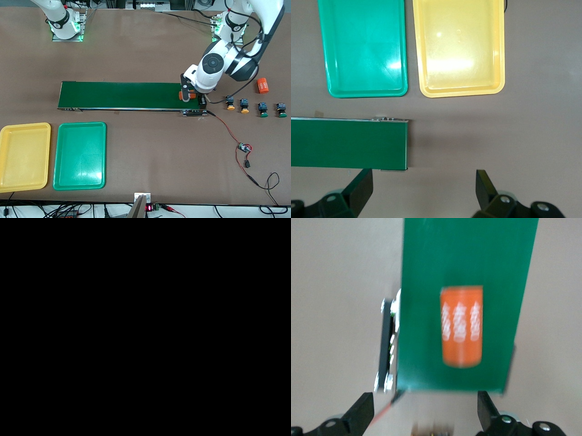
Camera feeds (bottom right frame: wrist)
Operator: For alignment with the long dark-green conveyor belt near (468,262), how much vertical motion in the tool frame does the gripper need? (in centimetres)
Robot: 13.4 centimeters up
Operator: What's the straight-line gap from fingertip to the orange cylinder near (461,327)? (in centimetres)
Robot: 7.4 centimeters
Operator: How far left or right of the fingertips is the long dark-green conveyor belt near (468,262)? (in centimetres)
Robot: 4.5 centimeters to the right
